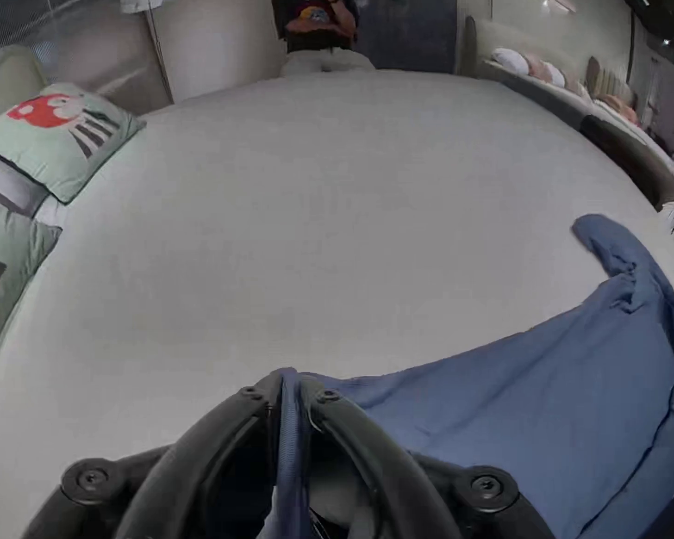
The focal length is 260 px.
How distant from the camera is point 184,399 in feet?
0.523

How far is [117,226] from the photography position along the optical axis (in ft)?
0.937

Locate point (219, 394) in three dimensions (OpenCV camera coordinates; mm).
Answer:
(-83, 92, 164)

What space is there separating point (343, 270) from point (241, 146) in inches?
12.35

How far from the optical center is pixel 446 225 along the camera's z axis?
0.869ft

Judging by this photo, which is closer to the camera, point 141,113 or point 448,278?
point 448,278

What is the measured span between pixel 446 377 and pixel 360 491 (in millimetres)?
133

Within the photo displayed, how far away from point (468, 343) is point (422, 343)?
3.8 cm

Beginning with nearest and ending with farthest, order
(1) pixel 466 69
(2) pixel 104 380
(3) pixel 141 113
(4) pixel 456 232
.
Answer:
(2) pixel 104 380, (4) pixel 456 232, (3) pixel 141 113, (1) pixel 466 69

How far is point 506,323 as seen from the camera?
195 millimetres

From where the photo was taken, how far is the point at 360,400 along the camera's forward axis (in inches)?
6.17

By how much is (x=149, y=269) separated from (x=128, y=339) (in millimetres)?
85

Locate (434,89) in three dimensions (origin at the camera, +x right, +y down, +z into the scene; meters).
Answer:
(0.306, -0.518, 0.629)

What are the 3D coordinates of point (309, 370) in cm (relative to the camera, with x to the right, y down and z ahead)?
(-1.8, 7.2, 17.7)

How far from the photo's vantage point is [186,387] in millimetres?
165

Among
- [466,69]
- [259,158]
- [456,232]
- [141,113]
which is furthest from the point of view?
[466,69]

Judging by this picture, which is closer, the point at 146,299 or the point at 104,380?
the point at 104,380

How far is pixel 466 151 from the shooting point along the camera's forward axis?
1.233 feet

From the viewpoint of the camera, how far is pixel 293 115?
47.7cm

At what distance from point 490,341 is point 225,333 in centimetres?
21.4

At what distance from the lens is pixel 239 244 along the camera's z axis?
0.827 ft

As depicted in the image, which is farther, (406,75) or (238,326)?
(406,75)

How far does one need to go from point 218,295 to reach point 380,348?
14.4 cm
